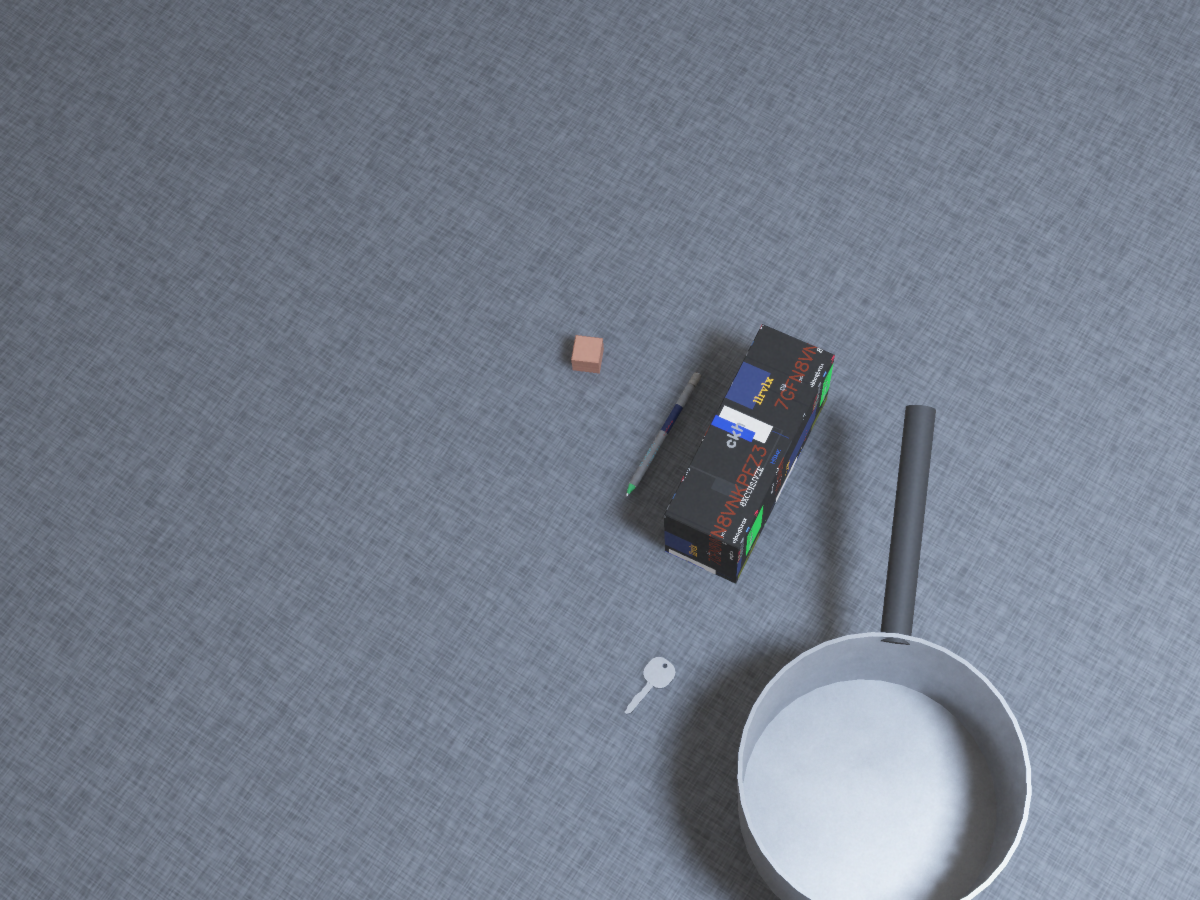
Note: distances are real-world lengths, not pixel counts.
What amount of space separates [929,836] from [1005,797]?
66mm

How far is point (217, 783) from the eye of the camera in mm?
1364

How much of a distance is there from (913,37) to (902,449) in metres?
0.46

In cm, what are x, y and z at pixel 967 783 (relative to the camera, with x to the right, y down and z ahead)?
(27.3, 24.8, 133.3)

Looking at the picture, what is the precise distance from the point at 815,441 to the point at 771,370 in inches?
3.90

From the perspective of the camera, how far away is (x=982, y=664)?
1.37 m

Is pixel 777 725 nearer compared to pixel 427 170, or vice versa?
pixel 777 725

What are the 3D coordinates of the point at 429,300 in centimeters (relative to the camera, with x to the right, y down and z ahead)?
(-14.3, -12.6, 150.6)

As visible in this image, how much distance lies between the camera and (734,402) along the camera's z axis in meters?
1.36

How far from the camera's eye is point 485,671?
4.548 feet

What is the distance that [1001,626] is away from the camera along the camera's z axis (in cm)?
138.0

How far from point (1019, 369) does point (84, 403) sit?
0.77 meters

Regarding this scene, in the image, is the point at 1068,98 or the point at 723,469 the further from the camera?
the point at 1068,98

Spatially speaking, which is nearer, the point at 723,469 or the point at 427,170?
the point at 723,469

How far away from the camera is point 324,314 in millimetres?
1506

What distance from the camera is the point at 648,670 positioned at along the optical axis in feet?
4.52

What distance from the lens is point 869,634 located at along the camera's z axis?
1.26m
